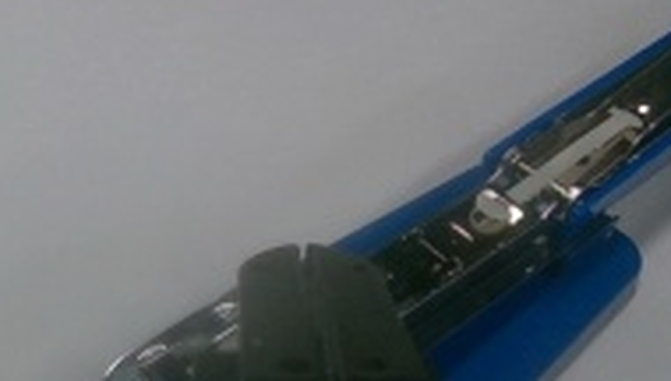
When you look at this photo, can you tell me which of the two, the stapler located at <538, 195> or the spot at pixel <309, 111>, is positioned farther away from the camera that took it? the spot at pixel <309, 111>
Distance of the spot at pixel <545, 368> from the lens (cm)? 16.5 cm
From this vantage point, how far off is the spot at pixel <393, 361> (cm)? 7.7 cm
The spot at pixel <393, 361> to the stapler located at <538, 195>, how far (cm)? 10.1 cm
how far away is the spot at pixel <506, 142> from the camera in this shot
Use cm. 18.0 cm
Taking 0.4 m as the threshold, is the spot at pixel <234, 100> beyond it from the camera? no
